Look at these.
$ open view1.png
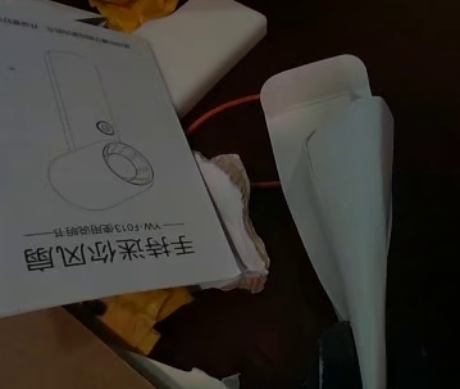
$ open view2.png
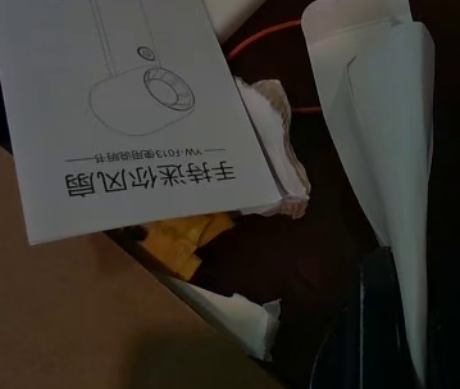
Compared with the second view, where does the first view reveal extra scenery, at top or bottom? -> top
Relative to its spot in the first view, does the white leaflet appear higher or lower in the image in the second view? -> higher
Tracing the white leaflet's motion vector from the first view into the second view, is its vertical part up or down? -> up
